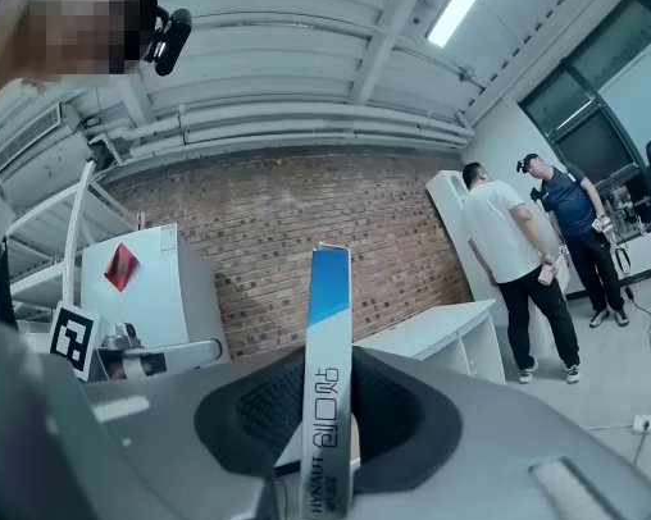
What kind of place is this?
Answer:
It is an indoor room with a brick wall and a white ceiling with exposed pipes.
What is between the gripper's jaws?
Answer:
A slim blue and white box
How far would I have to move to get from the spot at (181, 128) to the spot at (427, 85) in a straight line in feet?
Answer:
8
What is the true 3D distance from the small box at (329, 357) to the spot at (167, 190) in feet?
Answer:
6
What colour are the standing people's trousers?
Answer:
Black
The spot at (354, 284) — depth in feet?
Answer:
5
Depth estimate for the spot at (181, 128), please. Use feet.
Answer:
4
